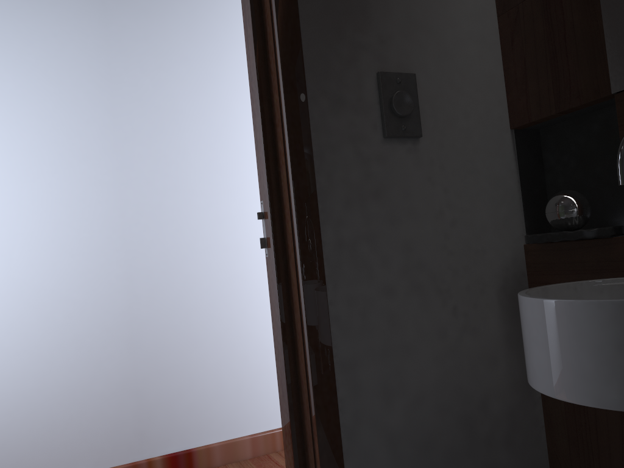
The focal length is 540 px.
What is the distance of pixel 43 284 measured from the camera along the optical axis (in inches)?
95.0

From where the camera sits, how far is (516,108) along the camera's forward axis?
1.47 metres

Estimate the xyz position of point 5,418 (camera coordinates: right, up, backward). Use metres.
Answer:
(-1.31, -0.79, -2.31)

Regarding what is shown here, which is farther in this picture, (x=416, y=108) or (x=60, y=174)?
(x=60, y=174)

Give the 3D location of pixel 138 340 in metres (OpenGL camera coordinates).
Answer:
(-0.82, -0.51, -2.55)

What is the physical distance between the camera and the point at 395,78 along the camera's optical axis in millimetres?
1337

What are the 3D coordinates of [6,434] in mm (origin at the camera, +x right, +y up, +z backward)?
(-1306, -858, -2310)

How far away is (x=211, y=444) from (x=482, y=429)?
166cm

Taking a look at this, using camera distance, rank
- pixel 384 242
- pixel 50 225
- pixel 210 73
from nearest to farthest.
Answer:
1. pixel 384 242
2. pixel 50 225
3. pixel 210 73

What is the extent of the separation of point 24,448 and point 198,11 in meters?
2.23

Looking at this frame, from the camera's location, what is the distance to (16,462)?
2317mm

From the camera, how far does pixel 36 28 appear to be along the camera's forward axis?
2485 millimetres

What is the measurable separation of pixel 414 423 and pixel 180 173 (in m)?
1.83

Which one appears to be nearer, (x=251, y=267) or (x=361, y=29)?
(x=361, y=29)

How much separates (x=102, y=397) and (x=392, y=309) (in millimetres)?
1743

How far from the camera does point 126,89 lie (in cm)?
263

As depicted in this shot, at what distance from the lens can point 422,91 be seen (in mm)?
1382

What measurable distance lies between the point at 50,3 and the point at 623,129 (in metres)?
2.47

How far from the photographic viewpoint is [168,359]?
260 centimetres

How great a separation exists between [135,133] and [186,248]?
610 millimetres

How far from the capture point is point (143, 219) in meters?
2.61

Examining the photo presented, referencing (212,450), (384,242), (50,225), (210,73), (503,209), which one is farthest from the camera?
(210,73)
